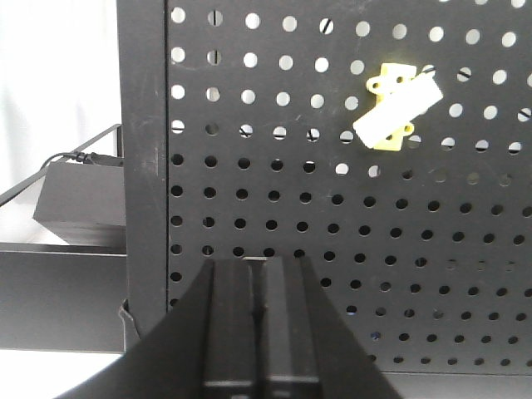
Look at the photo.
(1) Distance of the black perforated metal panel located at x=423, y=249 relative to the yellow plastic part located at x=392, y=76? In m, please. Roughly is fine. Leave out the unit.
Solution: 0.09
